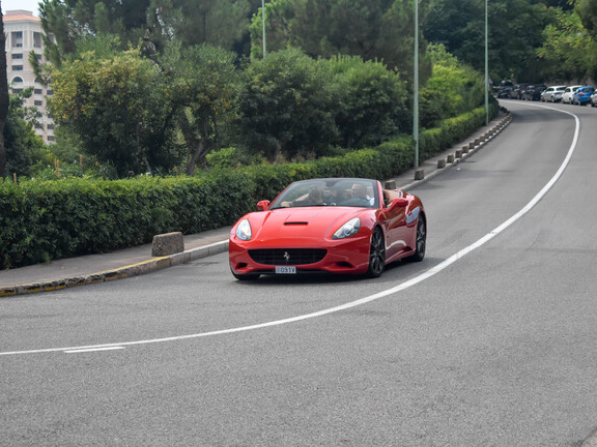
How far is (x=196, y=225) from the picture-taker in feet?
62.8

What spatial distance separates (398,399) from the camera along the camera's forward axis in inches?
238

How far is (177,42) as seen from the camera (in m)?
27.8

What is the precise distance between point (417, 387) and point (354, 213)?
628cm

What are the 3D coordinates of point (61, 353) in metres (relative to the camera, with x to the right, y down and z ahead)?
(-2.01, 1.10, 7.81)

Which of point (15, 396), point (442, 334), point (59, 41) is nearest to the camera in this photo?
point (15, 396)

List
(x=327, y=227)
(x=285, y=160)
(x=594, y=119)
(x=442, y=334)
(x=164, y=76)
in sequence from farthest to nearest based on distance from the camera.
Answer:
(x=594, y=119) > (x=285, y=160) > (x=164, y=76) > (x=327, y=227) > (x=442, y=334)

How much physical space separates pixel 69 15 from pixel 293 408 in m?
40.2

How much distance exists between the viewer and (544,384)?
6449mm

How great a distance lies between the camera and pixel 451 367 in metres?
6.96

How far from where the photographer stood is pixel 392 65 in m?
46.6

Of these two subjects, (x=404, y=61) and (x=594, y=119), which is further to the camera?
(x=594, y=119)

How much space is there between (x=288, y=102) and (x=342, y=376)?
2481cm

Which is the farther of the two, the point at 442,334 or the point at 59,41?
the point at 59,41

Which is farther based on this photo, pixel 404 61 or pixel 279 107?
pixel 404 61

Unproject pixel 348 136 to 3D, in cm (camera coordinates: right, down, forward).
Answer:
(216, -376, 3933)

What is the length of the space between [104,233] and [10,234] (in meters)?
2.08

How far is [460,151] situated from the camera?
153 ft

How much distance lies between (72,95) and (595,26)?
5010 centimetres

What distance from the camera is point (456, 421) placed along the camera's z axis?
5542mm

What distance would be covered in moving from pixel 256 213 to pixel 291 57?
63.6 ft

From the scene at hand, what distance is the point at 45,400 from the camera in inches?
243

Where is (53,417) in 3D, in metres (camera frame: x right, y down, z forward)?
(-1.53, 1.21, 5.74)
